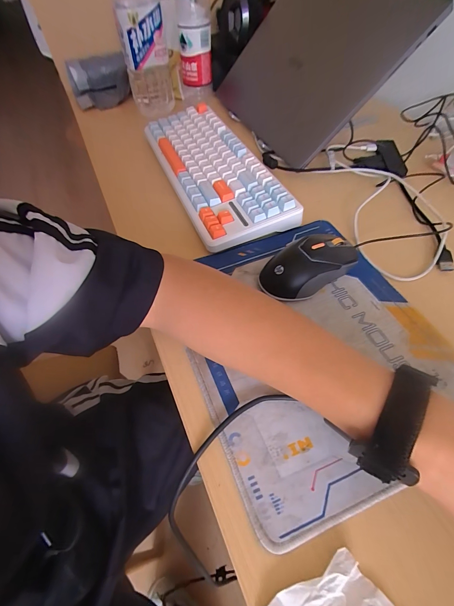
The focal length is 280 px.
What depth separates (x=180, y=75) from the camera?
0.70 metres

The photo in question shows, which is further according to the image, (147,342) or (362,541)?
(147,342)

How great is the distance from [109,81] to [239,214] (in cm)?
66.5

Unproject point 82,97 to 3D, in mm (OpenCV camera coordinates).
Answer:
(-365, -510, 719)

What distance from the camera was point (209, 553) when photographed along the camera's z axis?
75.2cm

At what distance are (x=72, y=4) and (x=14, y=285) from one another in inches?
31.34

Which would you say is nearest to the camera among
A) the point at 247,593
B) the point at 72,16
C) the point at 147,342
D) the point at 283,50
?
the point at 247,593

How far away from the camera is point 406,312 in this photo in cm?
30.9

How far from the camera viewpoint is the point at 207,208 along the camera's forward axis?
0.39 meters

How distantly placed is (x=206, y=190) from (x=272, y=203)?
102 millimetres

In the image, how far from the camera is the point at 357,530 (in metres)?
0.20

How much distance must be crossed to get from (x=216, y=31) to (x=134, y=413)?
3.586 ft

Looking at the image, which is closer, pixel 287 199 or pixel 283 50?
pixel 287 199

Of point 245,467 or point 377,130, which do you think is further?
point 377,130

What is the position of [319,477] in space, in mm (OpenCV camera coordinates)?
(73, 140, 218)

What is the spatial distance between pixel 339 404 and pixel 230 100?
746mm

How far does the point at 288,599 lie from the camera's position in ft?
0.56

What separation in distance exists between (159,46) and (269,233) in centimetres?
52.1

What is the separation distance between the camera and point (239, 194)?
0.40m

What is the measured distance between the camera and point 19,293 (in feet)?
0.68

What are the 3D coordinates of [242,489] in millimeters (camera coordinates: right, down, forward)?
(12, 149, 213)

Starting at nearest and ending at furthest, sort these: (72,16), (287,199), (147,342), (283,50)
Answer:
(287,199)
(283,50)
(72,16)
(147,342)

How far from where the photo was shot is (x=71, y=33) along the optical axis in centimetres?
71.4
